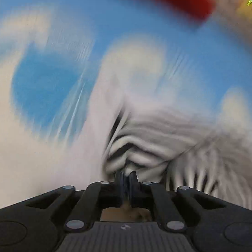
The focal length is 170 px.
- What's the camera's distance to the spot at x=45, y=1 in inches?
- Roughly 11.8 in.
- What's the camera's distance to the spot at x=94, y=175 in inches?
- Roughly 7.6 in.
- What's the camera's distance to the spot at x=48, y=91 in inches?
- Roughly 8.6 in.
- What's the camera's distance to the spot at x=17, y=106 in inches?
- Roughly 7.7 in.
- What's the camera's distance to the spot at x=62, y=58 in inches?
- Roughly 9.7 in.
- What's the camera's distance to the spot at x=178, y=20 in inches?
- Roughly 16.4 in.
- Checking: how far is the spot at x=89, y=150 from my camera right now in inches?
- Maybe 8.1 in.
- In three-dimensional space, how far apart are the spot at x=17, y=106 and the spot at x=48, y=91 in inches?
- About 2.0 in.
